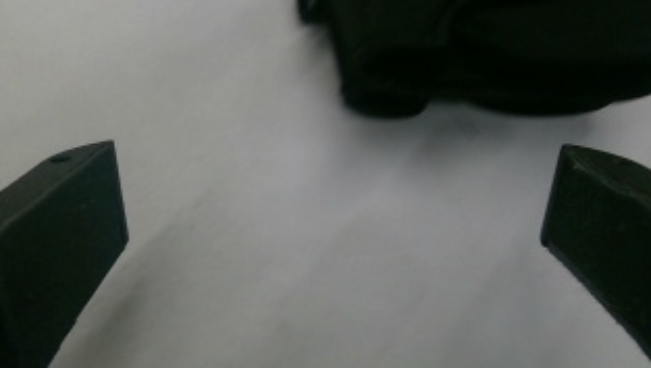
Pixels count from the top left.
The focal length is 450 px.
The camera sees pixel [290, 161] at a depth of 13.2 cm.
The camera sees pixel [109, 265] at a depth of 8.1 cm.
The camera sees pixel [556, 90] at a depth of 12.3 cm.
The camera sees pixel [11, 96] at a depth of 12.8 cm.
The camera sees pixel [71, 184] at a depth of 7.0 cm.
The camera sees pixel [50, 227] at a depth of 6.5 cm.
